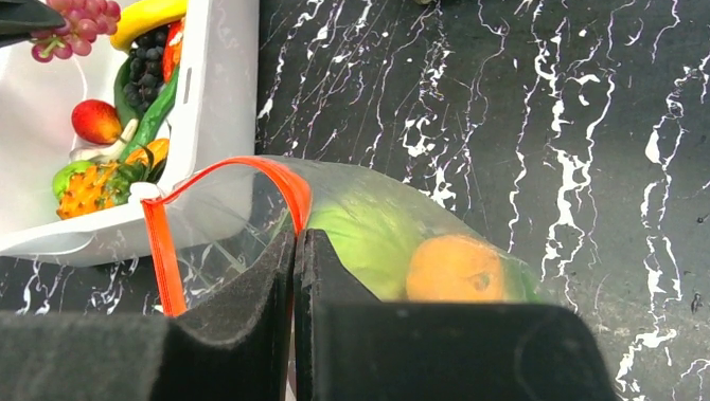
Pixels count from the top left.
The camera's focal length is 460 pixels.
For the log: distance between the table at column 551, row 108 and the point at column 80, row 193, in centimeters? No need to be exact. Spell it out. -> forty-five centimetres
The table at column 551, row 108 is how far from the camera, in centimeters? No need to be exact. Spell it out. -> forty centimetres
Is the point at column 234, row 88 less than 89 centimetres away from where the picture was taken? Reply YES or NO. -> YES
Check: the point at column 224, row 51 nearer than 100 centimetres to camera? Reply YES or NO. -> YES
